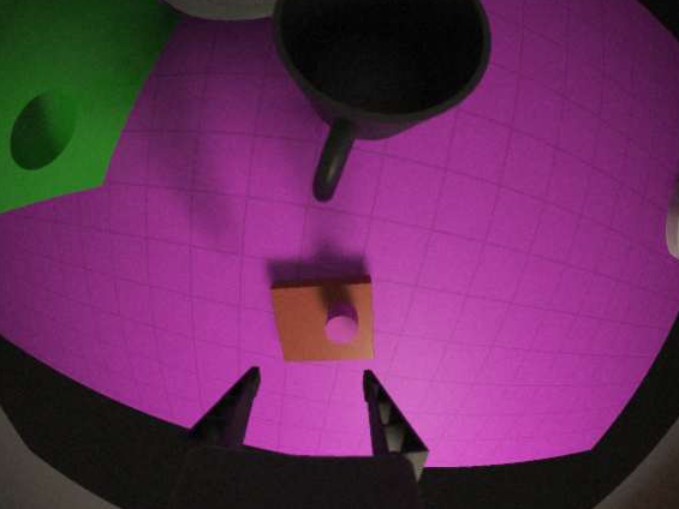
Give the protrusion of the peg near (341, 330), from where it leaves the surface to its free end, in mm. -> 20 mm
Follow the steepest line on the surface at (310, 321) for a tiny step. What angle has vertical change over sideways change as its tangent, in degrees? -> 0 deg
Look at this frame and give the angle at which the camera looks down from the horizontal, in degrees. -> 72 deg
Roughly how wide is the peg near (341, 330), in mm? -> 21 mm
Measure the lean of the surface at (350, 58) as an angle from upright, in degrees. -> 90 deg
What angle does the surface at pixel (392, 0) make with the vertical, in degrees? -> 0 deg
